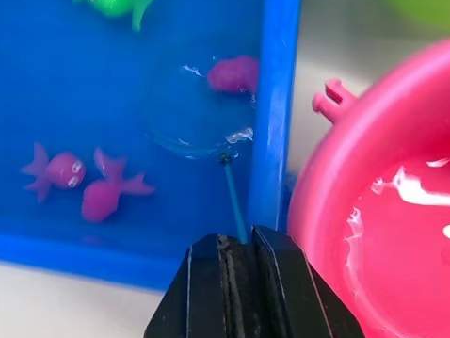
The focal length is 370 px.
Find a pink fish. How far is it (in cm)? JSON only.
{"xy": [233, 75], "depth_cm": 17.1}
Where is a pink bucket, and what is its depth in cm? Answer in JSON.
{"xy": [429, 277], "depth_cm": 14.4}
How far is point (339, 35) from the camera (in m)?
0.17
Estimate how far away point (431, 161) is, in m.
0.14
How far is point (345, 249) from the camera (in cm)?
14.5
